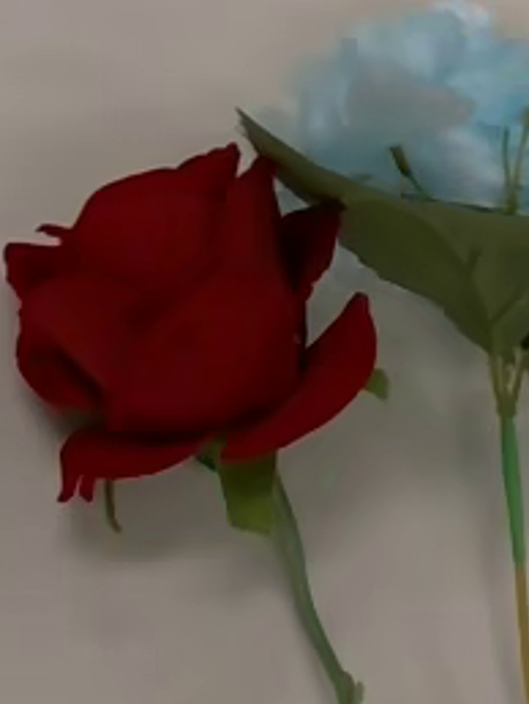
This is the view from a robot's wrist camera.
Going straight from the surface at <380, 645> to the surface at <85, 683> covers 3 in.
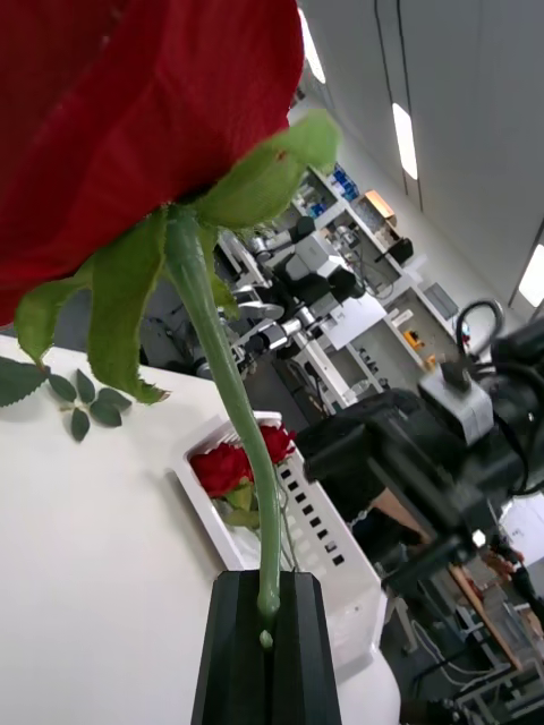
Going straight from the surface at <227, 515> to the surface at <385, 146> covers 240 in.
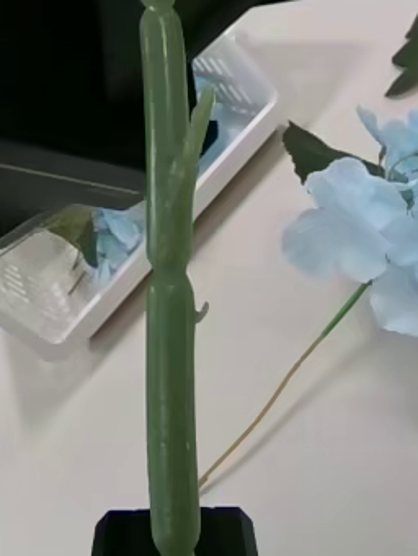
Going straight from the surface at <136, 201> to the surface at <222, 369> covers 14 in.
